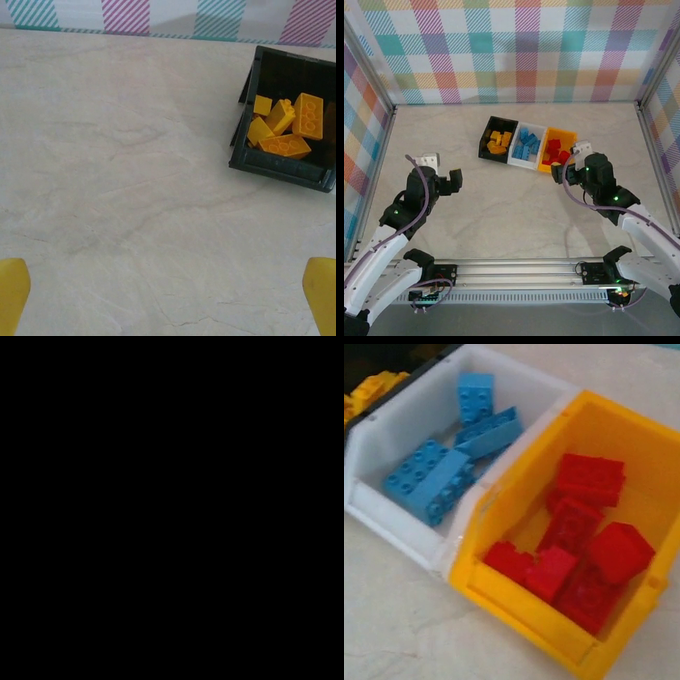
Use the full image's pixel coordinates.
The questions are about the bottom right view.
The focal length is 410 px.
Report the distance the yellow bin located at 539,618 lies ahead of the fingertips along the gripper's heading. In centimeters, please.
12.4 centimeters.
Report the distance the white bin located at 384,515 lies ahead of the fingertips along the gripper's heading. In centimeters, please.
19.7 centimeters.
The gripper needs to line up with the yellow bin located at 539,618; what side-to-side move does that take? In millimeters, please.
Right 14 millimeters.
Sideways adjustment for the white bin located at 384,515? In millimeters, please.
Left 100 millimeters.
